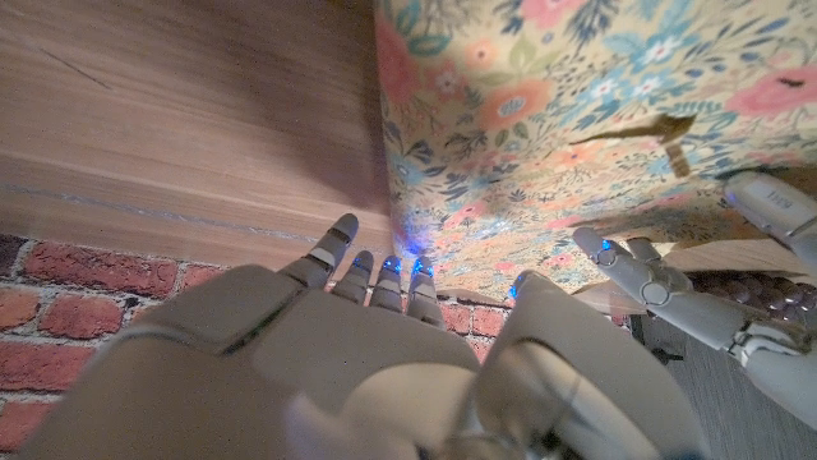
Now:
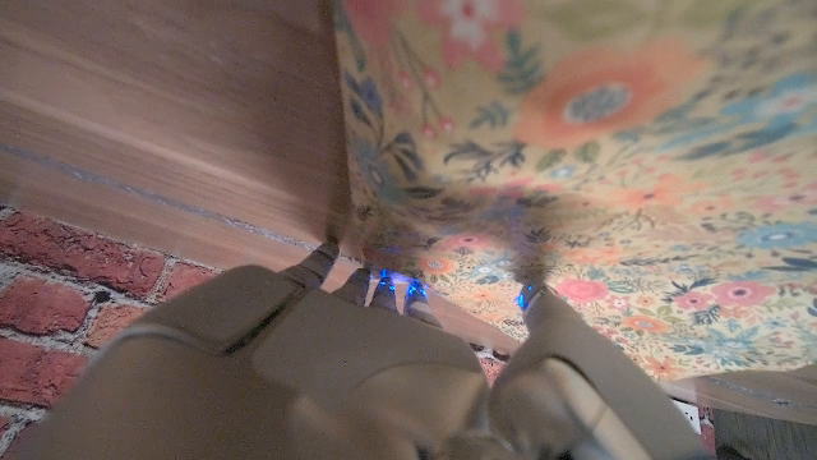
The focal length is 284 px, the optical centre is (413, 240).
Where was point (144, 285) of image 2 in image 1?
[165, 288]
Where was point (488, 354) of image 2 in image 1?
[450, 302]
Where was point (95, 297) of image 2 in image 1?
[126, 303]
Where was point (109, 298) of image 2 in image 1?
[137, 302]
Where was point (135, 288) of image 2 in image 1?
[158, 291]
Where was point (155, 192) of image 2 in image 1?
[203, 221]
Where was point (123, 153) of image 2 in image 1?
[196, 204]
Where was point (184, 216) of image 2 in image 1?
[217, 232]
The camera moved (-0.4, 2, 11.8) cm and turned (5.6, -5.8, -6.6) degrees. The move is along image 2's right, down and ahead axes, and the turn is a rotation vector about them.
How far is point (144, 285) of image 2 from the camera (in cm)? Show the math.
Match in image 1: (165, 288)
Lens distortion: small
Corrected for the turn = (165, 288) rotated by (-5.6, 5.8, 6.6) degrees = (203, 286)
Disparity in x = 203 - 144 = 59 px
Pixels from centre = 203 - 413 = -210 px
Depth = (focal length · move right - pixels from centre · move ahead) / disparity = (284 · (-0.4) - (-210) · 11.8) / 59 = (-113.6 - (-2478)) / 59 = 2364.4 / 59 = 40.1 cm
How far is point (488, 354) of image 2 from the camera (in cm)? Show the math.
Match in image 1: (450, 302)
Lens distortion: small, but non-square pixels can throw off triangulation
Depth ≈ 52.4 cm
